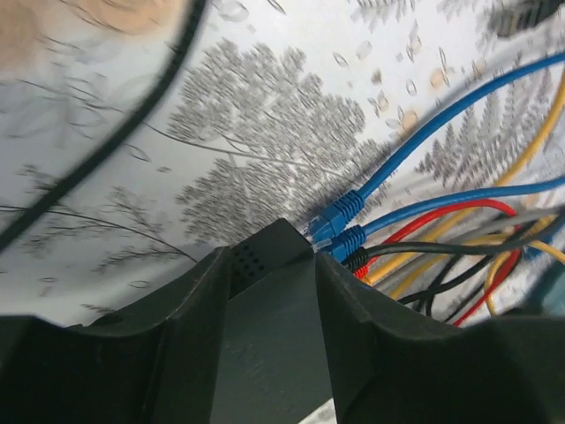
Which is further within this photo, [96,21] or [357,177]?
[357,177]

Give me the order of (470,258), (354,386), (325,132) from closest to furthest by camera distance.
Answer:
1. (354,386)
2. (325,132)
3. (470,258)

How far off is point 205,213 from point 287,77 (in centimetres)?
6.3

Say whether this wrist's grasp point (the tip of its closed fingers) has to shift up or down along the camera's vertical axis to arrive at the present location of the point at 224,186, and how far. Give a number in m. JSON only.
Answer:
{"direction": "up", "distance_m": 0.030}

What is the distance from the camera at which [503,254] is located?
1.053 feet

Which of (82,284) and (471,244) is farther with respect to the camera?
(471,244)

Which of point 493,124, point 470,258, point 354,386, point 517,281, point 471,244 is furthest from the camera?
point 517,281

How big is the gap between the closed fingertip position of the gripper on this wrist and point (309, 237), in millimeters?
36

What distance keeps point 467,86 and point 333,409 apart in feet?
0.581

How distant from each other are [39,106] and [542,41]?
0.255 metres

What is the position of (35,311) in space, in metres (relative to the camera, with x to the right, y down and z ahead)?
(-0.091, 0.037, 0.130)

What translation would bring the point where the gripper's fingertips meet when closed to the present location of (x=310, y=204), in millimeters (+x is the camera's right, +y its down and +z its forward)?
(19, -23, 24)

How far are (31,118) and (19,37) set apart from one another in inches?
0.84

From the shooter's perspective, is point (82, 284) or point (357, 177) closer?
point (82, 284)

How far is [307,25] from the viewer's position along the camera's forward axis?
12.5cm

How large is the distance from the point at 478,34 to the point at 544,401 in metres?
0.194

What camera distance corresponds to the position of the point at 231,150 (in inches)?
5.38

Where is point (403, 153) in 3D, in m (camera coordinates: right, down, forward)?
(0.068, -0.033, 0.183)

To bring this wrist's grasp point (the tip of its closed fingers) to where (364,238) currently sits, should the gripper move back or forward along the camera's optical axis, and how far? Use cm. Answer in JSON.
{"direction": "forward", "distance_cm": 3.5}

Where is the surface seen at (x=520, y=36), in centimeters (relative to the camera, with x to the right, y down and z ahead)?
(13.4, -9.8, 18.8)

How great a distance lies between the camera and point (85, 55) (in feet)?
0.321

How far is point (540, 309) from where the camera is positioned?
0.476 meters

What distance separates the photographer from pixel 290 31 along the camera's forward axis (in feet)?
0.406

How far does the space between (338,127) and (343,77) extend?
2.2cm

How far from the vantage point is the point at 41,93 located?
9.7cm

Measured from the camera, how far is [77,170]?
0.112 m

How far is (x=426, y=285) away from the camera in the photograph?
293 millimetres
